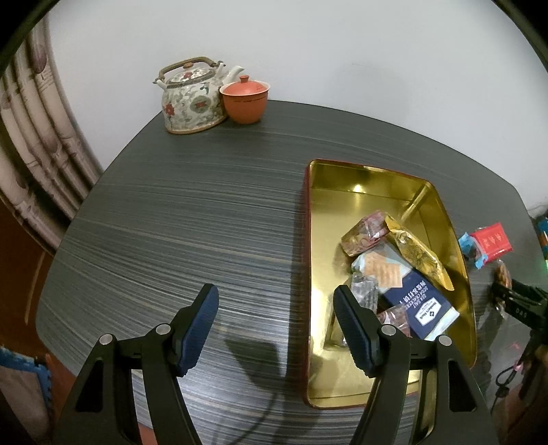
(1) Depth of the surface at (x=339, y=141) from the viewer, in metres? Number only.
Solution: 0.333
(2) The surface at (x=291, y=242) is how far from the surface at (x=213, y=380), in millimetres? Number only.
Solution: 159
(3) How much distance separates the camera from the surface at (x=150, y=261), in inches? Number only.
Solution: 8.0
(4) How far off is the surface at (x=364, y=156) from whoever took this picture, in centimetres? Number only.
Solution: 31.6
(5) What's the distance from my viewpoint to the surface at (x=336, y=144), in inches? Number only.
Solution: 12.9
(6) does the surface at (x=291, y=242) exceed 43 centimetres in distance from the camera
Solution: nope
